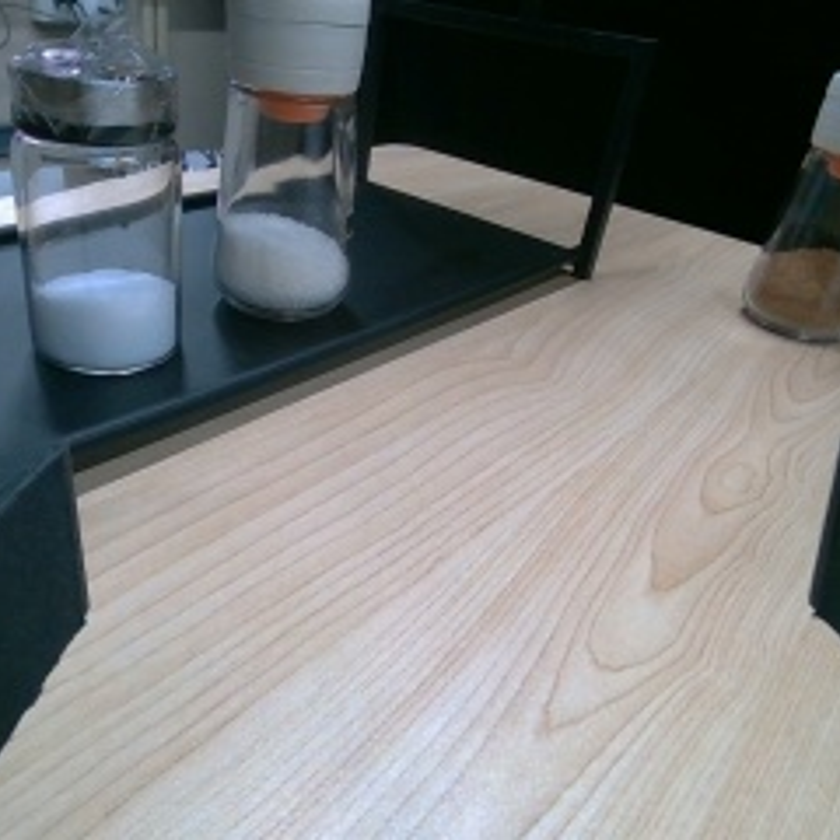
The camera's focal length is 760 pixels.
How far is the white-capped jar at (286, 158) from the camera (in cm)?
33.0
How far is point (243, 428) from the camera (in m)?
0.29
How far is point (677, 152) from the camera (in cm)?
91.0
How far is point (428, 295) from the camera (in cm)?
40.6
